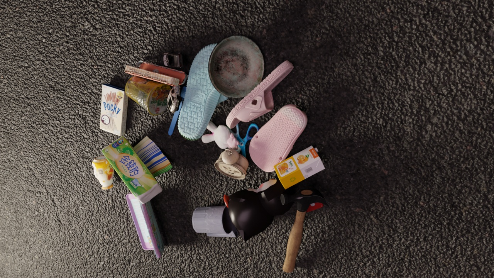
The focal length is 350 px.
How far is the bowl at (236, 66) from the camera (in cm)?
90.8
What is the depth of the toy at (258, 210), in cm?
97.2
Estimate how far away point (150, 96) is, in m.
0.977
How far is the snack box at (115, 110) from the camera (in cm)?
111.7
